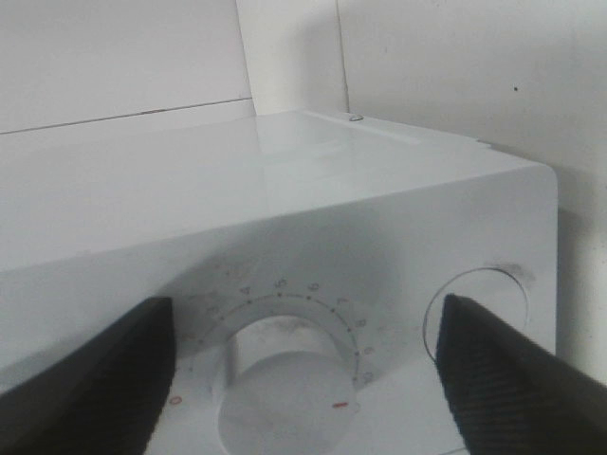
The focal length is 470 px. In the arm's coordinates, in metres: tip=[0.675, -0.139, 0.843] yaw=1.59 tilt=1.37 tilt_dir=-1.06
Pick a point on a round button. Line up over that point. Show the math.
Round button: pixel (498, 292)
Where the gripper would land: (304, 333)
Error right in the image ≈ -0.006 m (measured in the arm's xy plane; from this camera angle, the point appears right of the landing spot)
Error up in the image ≈ -0.011 m (measured in the arm's xy plane; from this camera angle, the point appears above the landing spot)
Image right, in the arm's axes = (cos(yaw), sin(yaw)) = (cos(1.59), sin(1.59)) = (-0.019, 1.000)
Image up, in the arm's axes = (-sin(yaw), cos(yaw)) = (-1.000, -0.019)
Move = error right × image right + error up × image up = -0.006 × (-0.019, 1.000) + (-0.011) × (-1.000, -0.019) = (0.011, -0.006) m
Target = tip + move = (0.675, -0.139) + (0.011, -0.006) = (0.686, -0.145) m
Length of the move = √(0.011² + (-0.006)²) = 0.013 m
Lined up before the move (within 0.02 m)? 0.013 < 0.02, so yes
